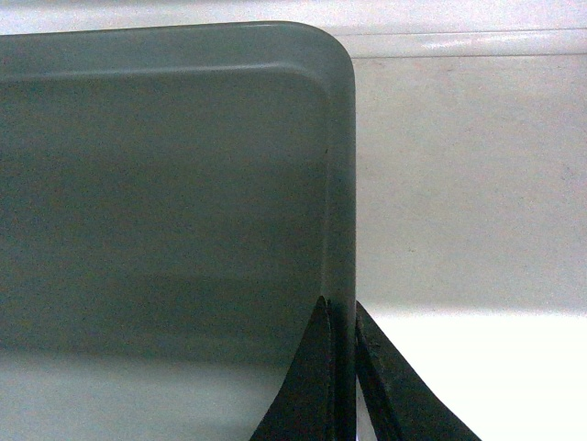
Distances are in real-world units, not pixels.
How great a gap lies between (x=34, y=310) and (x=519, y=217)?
0.794 feet

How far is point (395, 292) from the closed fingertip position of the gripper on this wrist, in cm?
11.0

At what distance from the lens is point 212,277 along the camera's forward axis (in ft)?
0.37

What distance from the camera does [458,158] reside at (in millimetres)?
249

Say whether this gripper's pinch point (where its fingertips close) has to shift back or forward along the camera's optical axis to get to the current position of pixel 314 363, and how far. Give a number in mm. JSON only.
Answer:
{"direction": "back", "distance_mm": 26}

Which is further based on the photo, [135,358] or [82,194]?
[82,194]

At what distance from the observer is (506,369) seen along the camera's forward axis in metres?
0.18

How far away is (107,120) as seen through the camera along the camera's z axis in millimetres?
152

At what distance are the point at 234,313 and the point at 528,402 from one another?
0.494ft

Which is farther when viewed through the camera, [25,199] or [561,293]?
[561,293]

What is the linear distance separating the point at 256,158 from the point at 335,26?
7.98 inches

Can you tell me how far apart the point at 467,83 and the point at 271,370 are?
27.6cm

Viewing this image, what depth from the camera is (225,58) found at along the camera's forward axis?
156 millimetres

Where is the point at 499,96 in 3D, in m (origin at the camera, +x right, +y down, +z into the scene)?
(0.149, -0.099, 0.276)

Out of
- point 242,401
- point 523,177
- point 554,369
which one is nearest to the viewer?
point 242,401

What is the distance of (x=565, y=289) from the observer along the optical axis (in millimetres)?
197

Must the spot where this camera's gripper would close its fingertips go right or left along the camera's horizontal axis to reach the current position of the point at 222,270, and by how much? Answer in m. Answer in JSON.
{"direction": "left", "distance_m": 0.033}

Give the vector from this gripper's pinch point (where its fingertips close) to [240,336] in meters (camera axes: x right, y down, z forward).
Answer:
(-0.026, 0.008, 0.002)

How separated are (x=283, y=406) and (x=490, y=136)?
0.830 feet

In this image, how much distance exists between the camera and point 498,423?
0.547 feet

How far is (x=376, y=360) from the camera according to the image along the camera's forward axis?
0.08m

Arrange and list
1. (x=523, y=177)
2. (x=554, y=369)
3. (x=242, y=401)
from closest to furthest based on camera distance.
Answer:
1. (x=242, y=401)
2. (x=554, y=369)
3. (x=523, y=177)

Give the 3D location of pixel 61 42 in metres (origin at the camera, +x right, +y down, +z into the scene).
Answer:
(-0.103, -0.079, 0.157)

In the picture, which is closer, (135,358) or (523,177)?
(135,358)

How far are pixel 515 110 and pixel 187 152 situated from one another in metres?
0.24

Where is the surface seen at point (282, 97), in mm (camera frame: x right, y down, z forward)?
(-7, -52, 148)

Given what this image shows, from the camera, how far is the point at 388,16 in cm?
27.6
